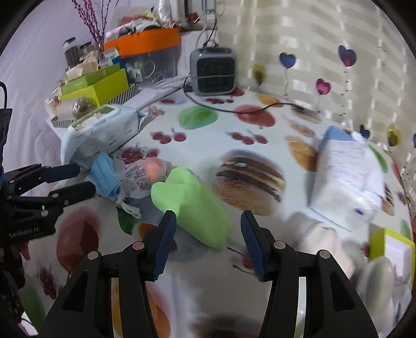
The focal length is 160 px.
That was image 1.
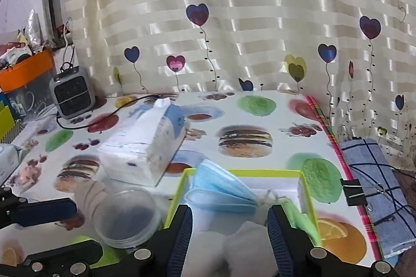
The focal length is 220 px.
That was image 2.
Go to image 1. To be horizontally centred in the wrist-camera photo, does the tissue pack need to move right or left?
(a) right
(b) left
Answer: b
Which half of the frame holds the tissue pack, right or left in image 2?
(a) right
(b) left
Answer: b
